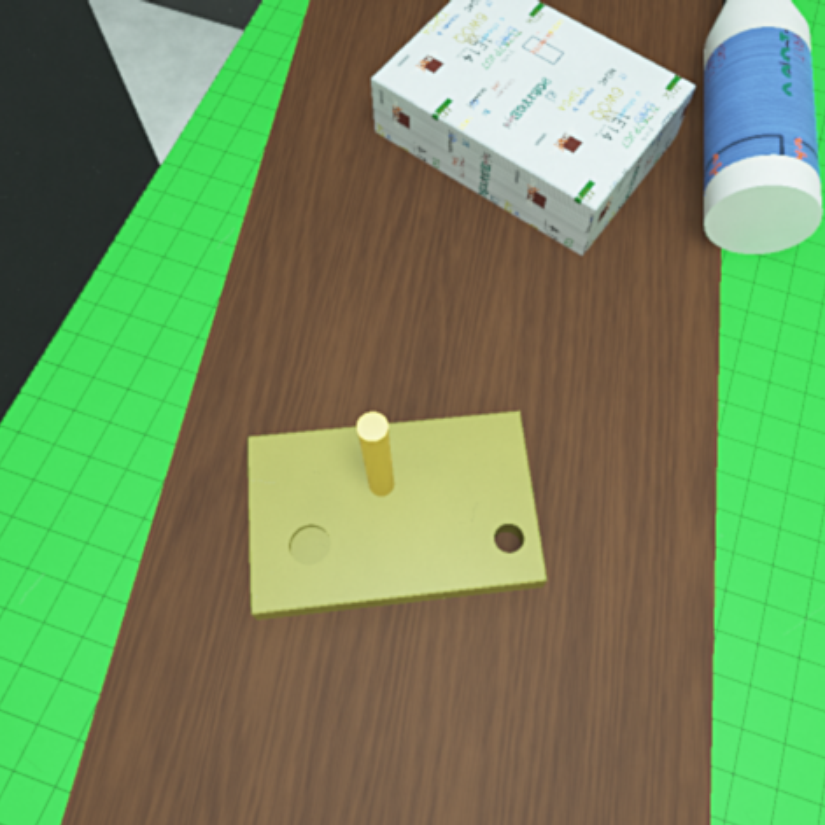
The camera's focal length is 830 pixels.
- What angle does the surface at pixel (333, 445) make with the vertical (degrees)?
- 90 deg.
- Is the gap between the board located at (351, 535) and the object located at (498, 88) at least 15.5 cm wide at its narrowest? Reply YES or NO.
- NO.
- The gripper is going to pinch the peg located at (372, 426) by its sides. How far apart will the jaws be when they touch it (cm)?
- 1.0 cm.
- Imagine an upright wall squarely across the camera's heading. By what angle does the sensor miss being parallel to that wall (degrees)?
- 66 deg.
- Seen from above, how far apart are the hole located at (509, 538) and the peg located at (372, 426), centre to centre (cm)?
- 5.2 cm.
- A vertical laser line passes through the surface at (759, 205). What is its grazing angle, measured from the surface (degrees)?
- 0 deg.
